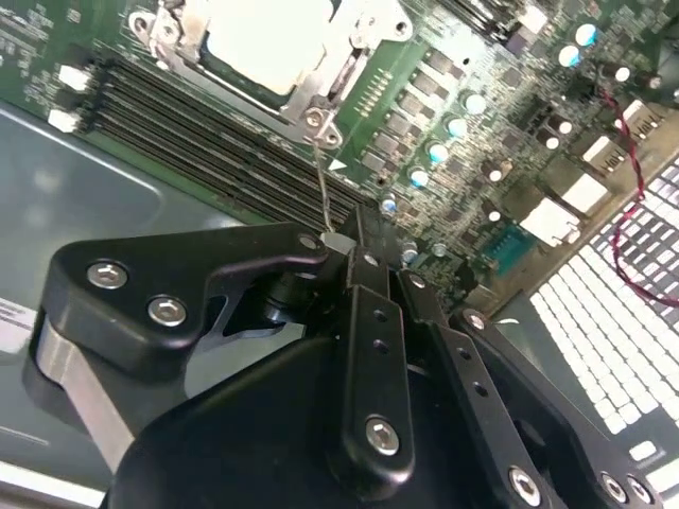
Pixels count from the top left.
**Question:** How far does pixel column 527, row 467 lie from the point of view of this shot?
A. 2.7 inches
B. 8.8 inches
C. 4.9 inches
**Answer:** A

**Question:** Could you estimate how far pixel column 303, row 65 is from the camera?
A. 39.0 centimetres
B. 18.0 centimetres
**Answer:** B

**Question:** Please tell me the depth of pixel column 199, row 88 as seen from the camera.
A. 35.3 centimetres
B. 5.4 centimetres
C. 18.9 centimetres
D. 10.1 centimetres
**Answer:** C

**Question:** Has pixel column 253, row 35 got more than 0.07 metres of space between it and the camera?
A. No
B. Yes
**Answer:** B

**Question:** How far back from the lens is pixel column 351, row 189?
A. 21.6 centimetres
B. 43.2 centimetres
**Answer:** A

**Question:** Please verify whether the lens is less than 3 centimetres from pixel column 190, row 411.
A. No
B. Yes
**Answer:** A

